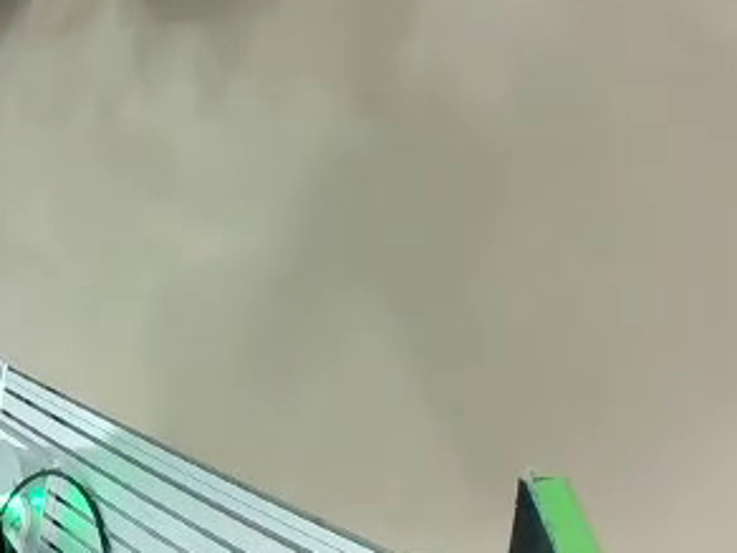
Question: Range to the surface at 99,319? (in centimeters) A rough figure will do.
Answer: 73 centimeters.

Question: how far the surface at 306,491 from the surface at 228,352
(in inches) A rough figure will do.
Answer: 5 inches.

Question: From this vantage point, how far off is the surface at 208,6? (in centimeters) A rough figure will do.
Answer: 68 centimeters.

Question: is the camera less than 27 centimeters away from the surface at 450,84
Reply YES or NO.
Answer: NO.

